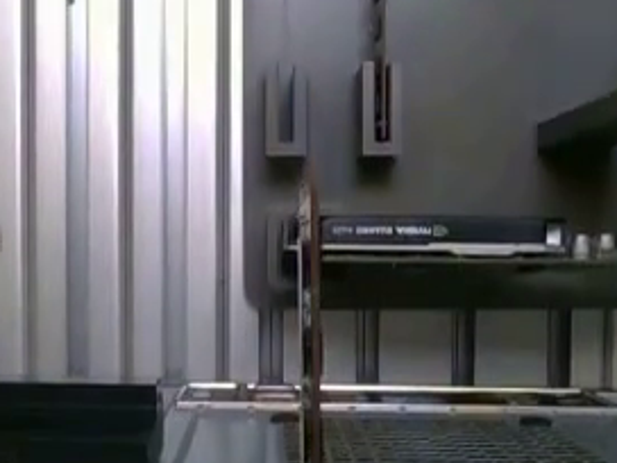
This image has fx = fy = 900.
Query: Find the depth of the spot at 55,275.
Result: Around 0.355 meters.
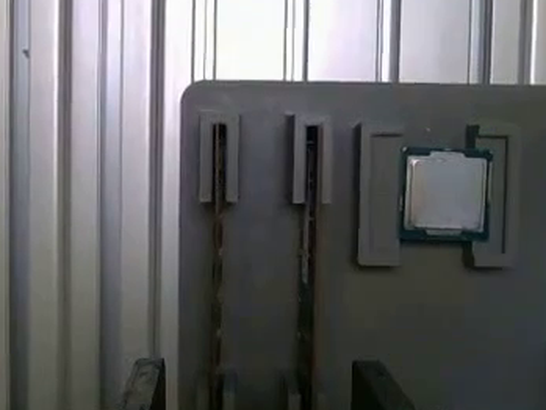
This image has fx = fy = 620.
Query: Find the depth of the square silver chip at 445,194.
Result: Around 0.252 meters.
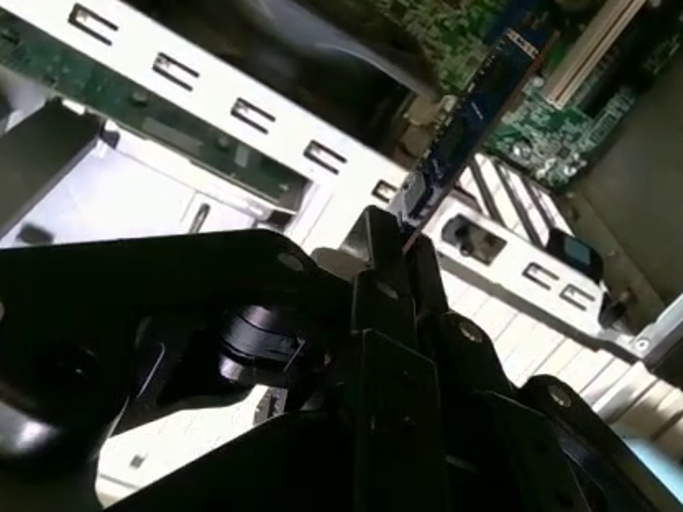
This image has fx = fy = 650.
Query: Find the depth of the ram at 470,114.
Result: Around 0.151 meters.
